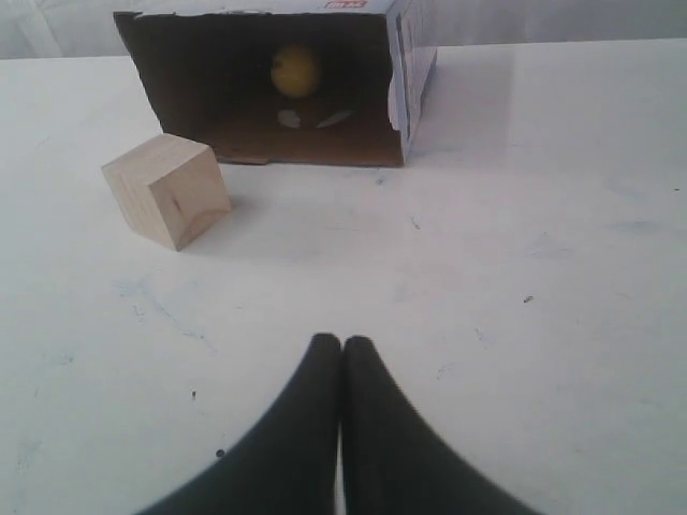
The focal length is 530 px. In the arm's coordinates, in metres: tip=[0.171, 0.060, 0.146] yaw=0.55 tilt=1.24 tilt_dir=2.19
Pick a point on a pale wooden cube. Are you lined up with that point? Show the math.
Pale wooden cube: pixel (167, 187)
Going straight down, the gripper lands: below the picture
Error right in the picture ≈ -0.144 m
Error up in the picture ≈ 0.249 m
Picture right, in the arm's axes = (cos(yaw), sin(yaw)) = (cos(0.55), sin(0.55)) = (0.853, 0.523)
Picture up, in the arm's axes = (-sin(yaw), cos(yaw)) = (-0.523, 0.853)
Move = error right × picture right + error up × picture up = -0.144 × (0.853, 0.523) + 0.249 × (-0.523, 0.853) = (-0.253, 0.137) m
New position = tip + move = (0.171, 0.060) + (-0.253, 0.137) = (-0.082, 0.197) m
Distance to move = √((-0.253)² + 0.137²) = 0.288 m
Lined up (within 0.02 m)? 0.288 ≥ 0.02, so no
